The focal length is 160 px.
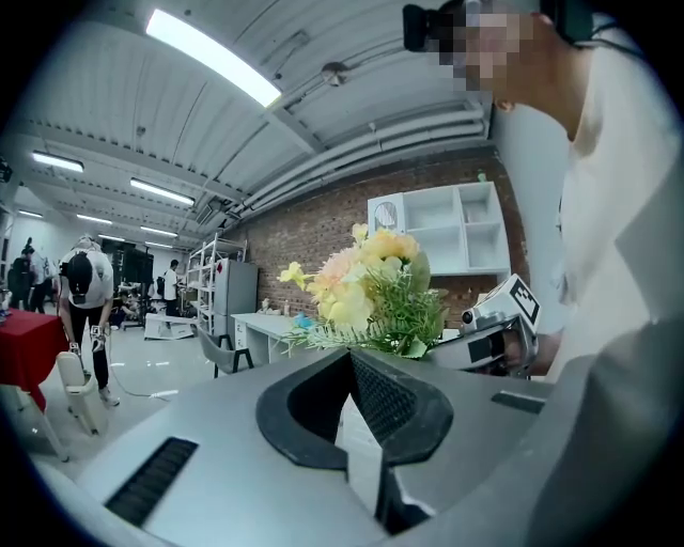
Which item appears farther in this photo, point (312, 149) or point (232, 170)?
point (232, 170)

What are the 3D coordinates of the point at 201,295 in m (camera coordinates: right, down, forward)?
(-3.106, 0.509, 2.777)

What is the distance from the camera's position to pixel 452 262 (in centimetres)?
115.3

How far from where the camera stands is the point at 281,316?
6.667 ft

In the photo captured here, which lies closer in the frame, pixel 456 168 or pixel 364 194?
pixel 456 168

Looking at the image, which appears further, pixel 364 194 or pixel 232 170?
pixel 232 170

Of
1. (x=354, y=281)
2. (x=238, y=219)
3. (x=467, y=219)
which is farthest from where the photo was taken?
(x=238, y=219)

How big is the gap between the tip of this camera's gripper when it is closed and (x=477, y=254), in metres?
1.371

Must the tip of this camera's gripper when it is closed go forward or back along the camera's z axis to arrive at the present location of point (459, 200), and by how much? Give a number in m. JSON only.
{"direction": "forward", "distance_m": 0.840}

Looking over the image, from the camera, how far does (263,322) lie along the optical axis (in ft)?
5.565

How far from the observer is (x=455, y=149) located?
1.216 m

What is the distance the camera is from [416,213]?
1315 millimetres

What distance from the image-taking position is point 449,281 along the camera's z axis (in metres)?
1.207

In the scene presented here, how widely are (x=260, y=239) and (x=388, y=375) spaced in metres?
3.110

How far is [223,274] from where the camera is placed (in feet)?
6.813

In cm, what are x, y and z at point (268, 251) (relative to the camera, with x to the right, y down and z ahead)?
(-126.4, -33.3, 249.1)

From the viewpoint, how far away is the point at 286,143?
5.397 feet

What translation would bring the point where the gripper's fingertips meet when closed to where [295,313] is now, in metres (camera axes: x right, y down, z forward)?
(-0.669, 0.496, 1.921)

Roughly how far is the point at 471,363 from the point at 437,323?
0.052 metres

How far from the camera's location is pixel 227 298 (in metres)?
2.025

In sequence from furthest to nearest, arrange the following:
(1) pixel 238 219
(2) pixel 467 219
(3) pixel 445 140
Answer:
(1) pixel 238 219 → (3) pixel 445 140 → (2) pixel 467 219

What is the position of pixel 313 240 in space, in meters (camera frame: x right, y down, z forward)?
(-0.408, -0.393, 2.002)

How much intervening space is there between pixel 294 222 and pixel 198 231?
3.734m

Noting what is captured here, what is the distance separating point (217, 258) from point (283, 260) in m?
1.549

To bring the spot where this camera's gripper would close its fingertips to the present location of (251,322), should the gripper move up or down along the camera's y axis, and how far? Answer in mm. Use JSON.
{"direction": "down", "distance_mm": 523}

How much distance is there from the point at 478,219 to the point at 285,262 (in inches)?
89.27

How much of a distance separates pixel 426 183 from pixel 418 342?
1.704 m
